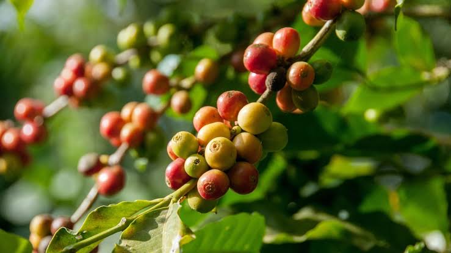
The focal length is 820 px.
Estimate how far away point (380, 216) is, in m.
0.483
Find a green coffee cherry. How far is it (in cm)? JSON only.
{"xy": [350, 25], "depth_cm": 35.7}
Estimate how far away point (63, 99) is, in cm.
53.1
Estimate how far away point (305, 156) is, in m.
0.532
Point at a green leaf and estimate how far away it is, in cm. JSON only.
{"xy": [414, 45], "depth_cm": 54.2}
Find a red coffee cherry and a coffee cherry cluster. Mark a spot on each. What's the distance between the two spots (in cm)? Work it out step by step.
Red coffee cherry: at (243, 177), depth: about 33.3 cm
Coffee cherry cluster: at (224, 149), depth: about 32.9 cm
Offset across the image: about 1.4 cm
Depth offset = 33.3 - 32.9 = 0.4 cm
Straight-line distance = sqrt(offset across the image^2 + depth offset^2) = sqrt(1.4^2 + 0.4^2) = 1.5 cm
